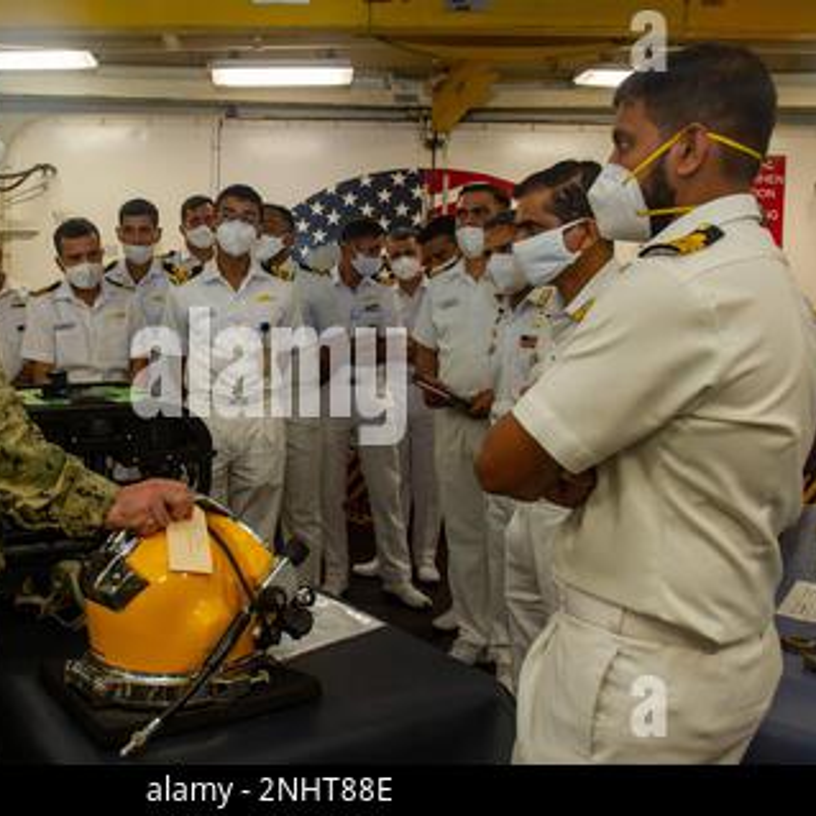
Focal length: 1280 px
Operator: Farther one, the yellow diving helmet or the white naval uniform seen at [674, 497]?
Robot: The yellow diving helmet.
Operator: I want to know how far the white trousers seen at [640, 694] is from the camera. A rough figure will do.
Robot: 156 centimeters.
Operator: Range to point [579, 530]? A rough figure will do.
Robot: 164 centimeters.
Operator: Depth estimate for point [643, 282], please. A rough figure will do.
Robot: 150 centimeters.
